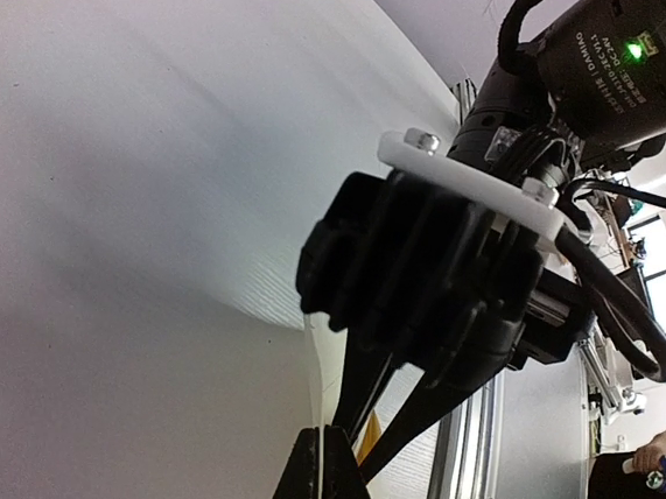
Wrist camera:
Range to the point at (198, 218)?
228 mm
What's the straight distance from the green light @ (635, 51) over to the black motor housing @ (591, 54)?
17 mm
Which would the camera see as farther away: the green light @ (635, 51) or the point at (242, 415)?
the point at (242, 415)
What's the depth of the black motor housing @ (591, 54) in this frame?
98 mm
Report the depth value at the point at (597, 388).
851 mm
